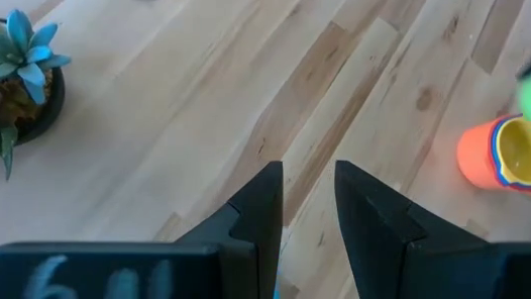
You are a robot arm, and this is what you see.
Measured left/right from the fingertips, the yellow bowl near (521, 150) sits 0.252 meters right.
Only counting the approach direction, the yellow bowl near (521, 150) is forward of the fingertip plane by 0.228 meters.
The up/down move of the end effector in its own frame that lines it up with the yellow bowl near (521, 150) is 0.097 meters down.
